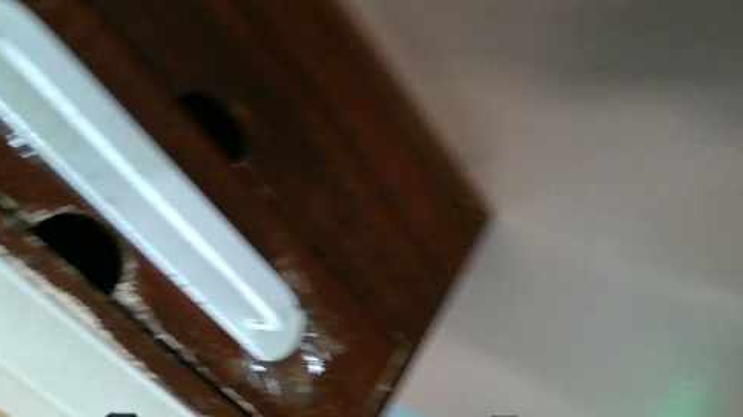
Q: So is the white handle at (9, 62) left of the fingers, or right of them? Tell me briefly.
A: I'm going with left.
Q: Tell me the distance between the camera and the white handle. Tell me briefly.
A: Its depth is about 21.6 centimetres.
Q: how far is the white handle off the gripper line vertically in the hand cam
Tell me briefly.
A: Offset is 9.4 centimetres up.
